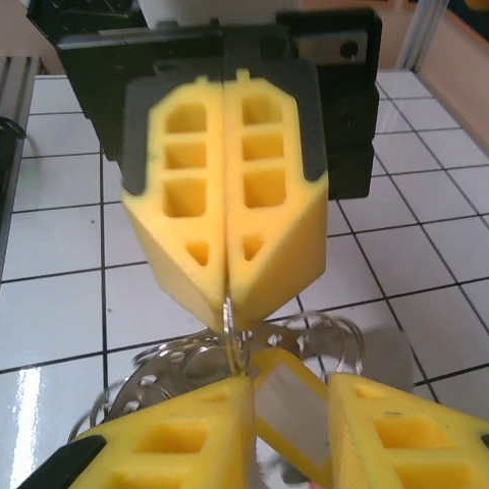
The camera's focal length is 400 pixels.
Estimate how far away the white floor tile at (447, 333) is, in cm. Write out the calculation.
Physical span ~ 9.2 cm
Endpoints: (426, 292), (465, 368)
Span in the image = sqrt((465 - 426)**2 + (368 - 292)**2) = 85 px
Distance = focal length * physical span / span in the image = 400 * 9.2 / 85 = 43.3 cm
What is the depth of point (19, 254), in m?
0.432
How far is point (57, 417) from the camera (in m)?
0.337
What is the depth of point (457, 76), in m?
0.767
